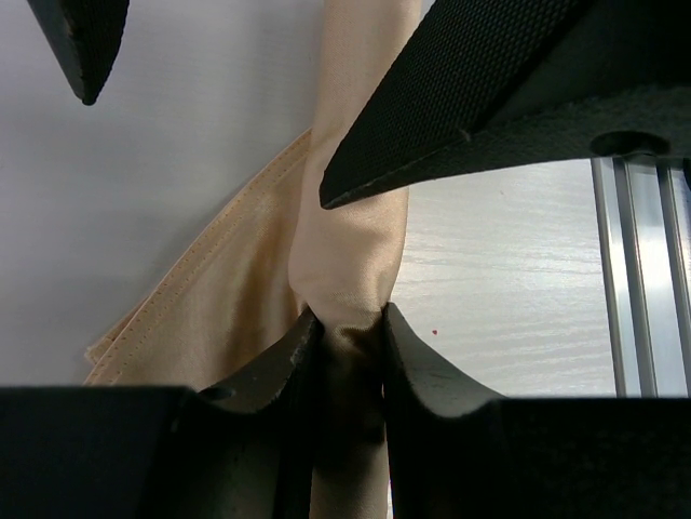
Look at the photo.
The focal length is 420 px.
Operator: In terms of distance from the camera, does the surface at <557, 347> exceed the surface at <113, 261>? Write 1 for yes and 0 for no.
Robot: 1
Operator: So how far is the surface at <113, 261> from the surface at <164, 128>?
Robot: About 0.050m.
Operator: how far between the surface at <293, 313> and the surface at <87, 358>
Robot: About 0.064m.
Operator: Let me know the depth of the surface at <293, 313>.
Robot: About 0.146m.
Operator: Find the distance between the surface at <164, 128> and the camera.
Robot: About 0.148m.
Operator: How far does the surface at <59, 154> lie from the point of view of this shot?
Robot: About 0.136m.
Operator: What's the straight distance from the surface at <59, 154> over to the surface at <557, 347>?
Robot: About 0.205m.
